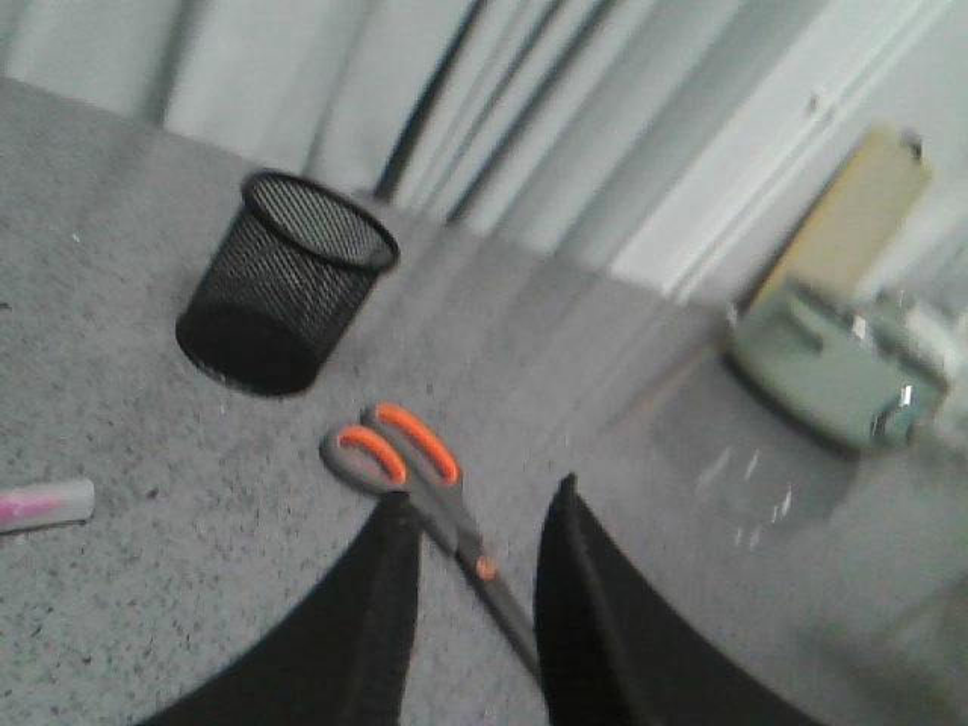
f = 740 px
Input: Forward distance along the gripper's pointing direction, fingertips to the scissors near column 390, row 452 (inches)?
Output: 10.3in.
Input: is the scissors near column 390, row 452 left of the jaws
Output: yes
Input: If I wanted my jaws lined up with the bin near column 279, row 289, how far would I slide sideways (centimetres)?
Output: Close to 10.0cm left.
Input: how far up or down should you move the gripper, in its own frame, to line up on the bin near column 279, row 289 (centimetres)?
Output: Move 4.0cm down.
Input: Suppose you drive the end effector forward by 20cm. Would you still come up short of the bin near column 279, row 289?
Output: yes
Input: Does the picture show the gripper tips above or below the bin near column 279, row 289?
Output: In the picture, the gripper tips are below the bin near column 279, row 289.
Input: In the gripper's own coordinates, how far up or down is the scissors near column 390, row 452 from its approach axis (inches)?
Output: The gripper should go 5.2in down.
